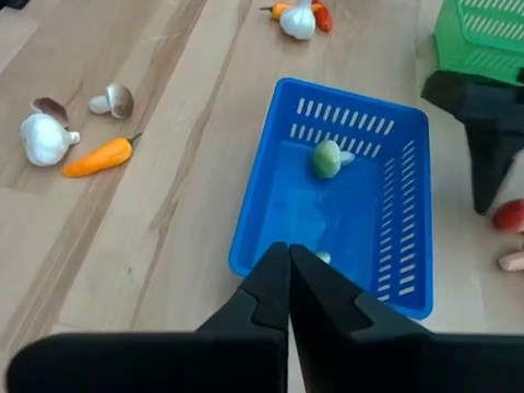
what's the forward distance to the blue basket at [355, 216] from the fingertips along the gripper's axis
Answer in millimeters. 156 mm
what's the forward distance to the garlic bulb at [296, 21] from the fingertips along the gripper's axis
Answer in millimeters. 296 mm
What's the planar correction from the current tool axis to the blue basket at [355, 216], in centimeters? right by 6.5 cm, then down by 5.3 cm
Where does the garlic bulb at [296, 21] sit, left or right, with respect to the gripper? right
